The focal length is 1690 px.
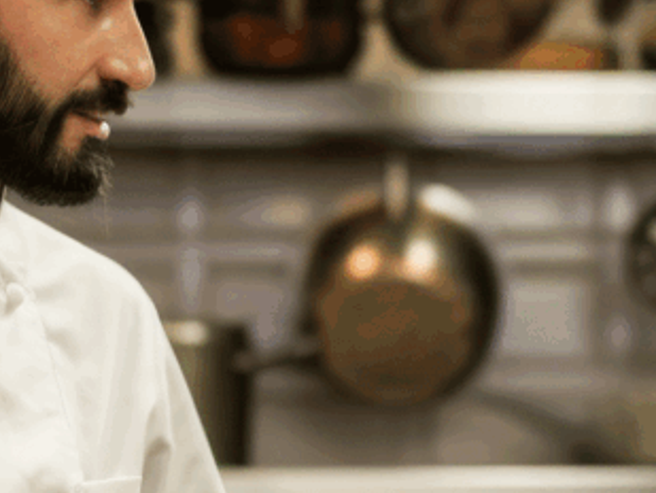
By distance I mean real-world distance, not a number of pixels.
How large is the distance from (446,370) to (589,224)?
0.41 m

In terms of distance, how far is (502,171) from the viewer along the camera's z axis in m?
2.87

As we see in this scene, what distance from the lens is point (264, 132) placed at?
2.47 m

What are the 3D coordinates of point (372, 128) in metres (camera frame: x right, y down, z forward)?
(0.06, -0.17, 2.44)

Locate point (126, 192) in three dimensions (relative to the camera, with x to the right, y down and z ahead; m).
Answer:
(-0.33, -0.09, 2.84)

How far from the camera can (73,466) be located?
4.45ft

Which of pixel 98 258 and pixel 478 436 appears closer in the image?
pixel 98 258

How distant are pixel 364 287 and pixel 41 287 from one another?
49.5 inches

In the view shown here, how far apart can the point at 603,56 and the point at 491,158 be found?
35cm

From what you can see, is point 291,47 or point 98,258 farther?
point 291,47

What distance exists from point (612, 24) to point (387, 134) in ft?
1.63

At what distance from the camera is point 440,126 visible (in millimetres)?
2432

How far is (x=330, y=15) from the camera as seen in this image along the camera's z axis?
253cm

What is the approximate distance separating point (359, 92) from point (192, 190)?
0.51 m

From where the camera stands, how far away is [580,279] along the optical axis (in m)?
2.86

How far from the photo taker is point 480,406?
111 inches

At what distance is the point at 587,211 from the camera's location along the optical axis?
2866mm

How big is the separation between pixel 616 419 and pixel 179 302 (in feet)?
2.49

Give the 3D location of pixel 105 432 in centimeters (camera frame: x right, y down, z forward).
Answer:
(-19, 16, 142)

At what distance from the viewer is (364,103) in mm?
2440
